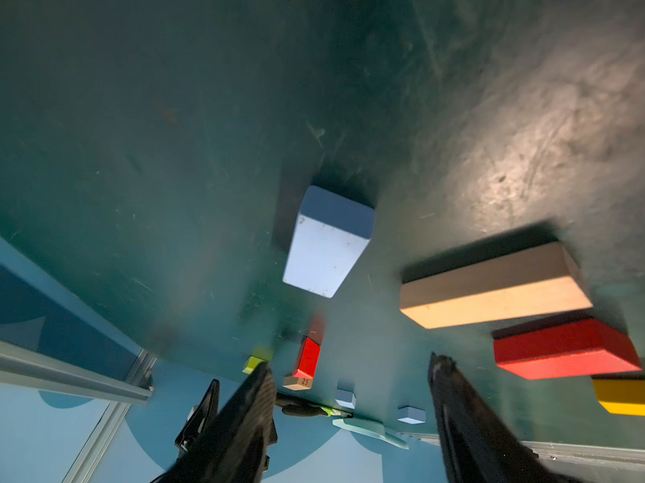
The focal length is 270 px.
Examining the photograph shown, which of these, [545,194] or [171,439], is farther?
[171,439]

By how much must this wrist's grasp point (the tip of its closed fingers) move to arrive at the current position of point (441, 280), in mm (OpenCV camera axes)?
(44, -32, 30)

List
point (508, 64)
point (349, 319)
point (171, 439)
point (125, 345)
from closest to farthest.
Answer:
point (508, 64), point (349, 319), point (125, 345), point (171, 439)

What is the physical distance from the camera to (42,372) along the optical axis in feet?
1.221

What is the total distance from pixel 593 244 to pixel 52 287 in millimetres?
526

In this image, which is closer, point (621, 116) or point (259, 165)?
point (621, 116)

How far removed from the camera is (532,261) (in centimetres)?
9.6

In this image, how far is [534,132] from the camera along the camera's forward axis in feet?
0.228

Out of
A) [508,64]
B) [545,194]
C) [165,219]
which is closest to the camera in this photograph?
[508,64]

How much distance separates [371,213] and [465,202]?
34 mm

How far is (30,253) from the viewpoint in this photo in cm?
27.7

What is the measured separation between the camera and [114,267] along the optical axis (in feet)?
0.796

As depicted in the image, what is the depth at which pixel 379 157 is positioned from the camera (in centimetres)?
9.0

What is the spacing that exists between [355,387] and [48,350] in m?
0.423

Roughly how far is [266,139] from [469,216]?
79 millimetres

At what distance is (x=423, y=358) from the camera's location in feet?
0.735

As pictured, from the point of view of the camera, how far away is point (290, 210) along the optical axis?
0.124 metres

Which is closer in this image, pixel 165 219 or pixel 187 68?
pixel 187 68

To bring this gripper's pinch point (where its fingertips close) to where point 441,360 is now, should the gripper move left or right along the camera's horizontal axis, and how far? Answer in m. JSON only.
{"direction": "right", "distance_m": 0.026}

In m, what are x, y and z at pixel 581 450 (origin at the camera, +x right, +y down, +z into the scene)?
(0.390, 0.293, 0.380)

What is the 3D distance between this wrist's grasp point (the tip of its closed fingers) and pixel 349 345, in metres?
0.154

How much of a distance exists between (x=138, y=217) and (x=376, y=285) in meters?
0.141

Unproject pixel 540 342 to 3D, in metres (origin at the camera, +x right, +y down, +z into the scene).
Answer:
(0.120, 0.052, 0.140)

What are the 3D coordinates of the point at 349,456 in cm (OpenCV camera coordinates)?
(8.0, 56.6, 77.3)

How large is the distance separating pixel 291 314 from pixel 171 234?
3.98 inches

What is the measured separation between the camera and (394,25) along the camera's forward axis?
6.2 centimetres

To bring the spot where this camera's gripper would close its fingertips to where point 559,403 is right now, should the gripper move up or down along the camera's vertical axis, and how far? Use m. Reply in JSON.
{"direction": "down", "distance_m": 0.088}
